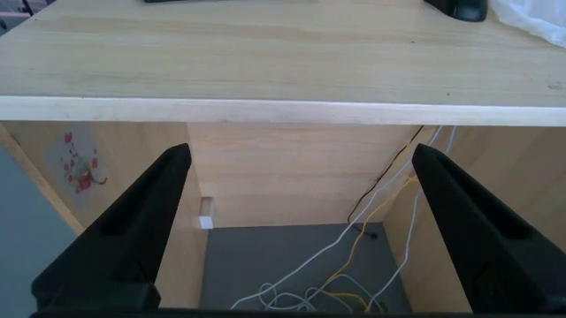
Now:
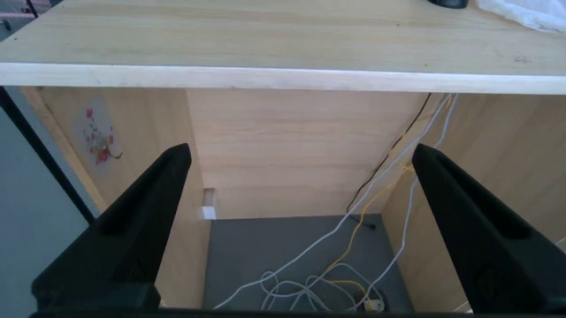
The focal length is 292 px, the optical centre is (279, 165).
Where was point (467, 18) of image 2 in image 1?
[486, 34]
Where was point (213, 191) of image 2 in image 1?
[211, 199]
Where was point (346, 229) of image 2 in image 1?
[347, 238]
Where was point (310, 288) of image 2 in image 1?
[310, 301]
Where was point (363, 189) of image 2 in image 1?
[365, 198]
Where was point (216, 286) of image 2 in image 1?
[213, 298]
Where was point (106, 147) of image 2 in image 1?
[88, 173]
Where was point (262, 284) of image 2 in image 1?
[260, 297]
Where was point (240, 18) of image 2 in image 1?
[236, 36]
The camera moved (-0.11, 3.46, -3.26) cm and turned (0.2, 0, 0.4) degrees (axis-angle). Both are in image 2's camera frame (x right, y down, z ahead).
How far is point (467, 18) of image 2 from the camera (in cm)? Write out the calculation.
Same point in image 1: (486, 34)
Lens distortion: small
Without the rotation = (486, 34) rotated by (-0.2, 0, -0.4) degrees = (485, 34)
Disparity in x = 485 − 467 = 18 px
Pixels from centre = 485 − 279 = 206 px
Depth = (focal length × move right − pixels from centre × move ahead) ÷ disparity = (292 × (-0.11) − 206 × (-3.26)) ÷ 18 = (-32.12 − (-671.56)) ÷ 18 = 639.44 ÷ 18 = 35.5 cm
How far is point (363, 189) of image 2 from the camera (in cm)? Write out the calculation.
Same point in image 1: (365, 198)
Lens distortion: small
Without the rotation = (365, 198) rotated by (-0.2, 0, -0.4) degrees = (365, 198)
Disparity in y = 198 − 189 = 9 px, too small to triangulate
Depth by eye ≈ 114.4 cm
